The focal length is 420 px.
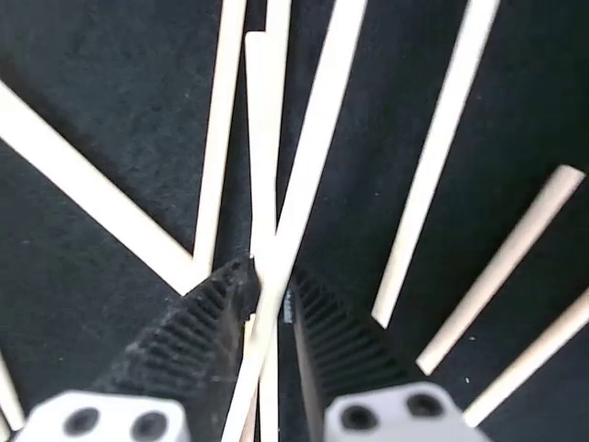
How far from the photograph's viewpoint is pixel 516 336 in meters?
0.140

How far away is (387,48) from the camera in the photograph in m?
0.111

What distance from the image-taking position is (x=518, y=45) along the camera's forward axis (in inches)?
4.38

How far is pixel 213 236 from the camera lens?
12.8cm

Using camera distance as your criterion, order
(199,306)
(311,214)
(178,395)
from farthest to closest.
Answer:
(311,214)
(199,306)
(178,395)

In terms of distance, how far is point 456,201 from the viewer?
126 millimetres

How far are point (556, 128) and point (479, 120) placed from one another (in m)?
0.022

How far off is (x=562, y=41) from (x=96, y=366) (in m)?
0.176

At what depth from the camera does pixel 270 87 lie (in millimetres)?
113

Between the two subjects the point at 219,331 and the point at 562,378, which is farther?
the point at 562,378

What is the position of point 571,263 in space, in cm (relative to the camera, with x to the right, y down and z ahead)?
(8.9, 1.5, 13.1)

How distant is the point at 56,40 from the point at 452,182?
0.117 meters

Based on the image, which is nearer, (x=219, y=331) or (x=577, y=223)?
(x=219, y=331)

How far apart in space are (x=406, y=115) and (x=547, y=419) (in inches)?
4.97

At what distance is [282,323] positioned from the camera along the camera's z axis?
13.6 cm

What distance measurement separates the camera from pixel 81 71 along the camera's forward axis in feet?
0.375

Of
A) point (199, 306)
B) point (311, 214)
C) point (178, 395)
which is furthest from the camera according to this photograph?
point (311, 214)

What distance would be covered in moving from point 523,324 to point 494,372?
0.78 inches

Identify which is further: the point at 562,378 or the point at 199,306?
the point at 562,378

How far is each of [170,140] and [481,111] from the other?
0.289ft

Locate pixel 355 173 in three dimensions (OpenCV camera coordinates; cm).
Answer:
(2.0, -1.2, 12.3)

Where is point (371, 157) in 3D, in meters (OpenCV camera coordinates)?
(0.024, -0.017, 0.121)

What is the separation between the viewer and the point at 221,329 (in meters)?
0.099
